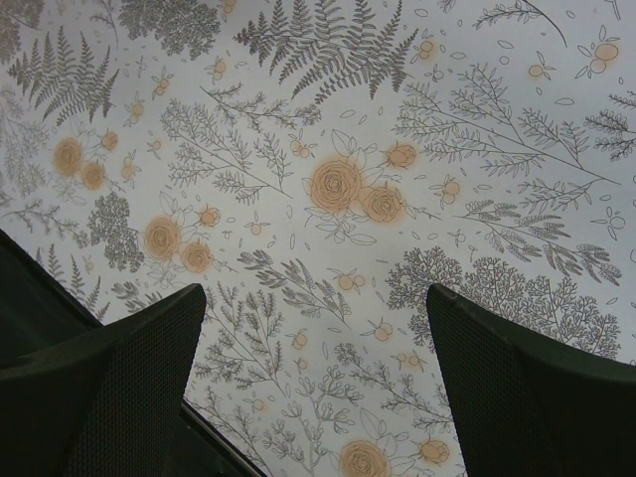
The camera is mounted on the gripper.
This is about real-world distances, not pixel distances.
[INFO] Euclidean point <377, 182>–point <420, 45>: 4 in
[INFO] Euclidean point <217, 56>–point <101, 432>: 13 in
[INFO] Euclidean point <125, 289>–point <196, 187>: 5 in
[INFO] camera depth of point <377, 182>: 12 in
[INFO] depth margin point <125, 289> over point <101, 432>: 12 in
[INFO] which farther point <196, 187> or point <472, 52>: point <196, 187>
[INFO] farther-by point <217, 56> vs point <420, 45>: 2 in
